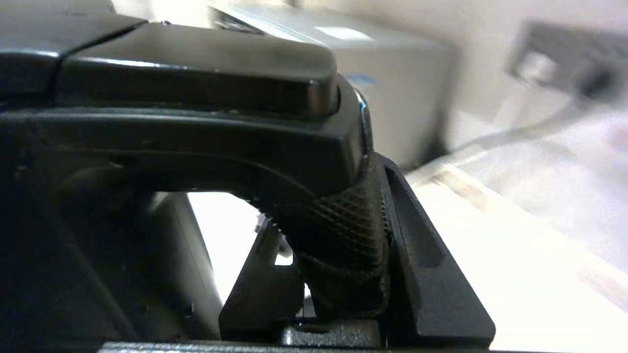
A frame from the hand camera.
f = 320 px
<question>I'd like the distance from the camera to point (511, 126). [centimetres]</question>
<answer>59.9 cm.</answer>
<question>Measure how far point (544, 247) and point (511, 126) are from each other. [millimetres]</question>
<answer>236 mm.</answer>
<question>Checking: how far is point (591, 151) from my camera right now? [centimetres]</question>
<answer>50.4 cm.</answer>
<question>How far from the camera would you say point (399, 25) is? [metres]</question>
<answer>0.748 m.</answer>
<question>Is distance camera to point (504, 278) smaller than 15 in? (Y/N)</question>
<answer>N.</answer>
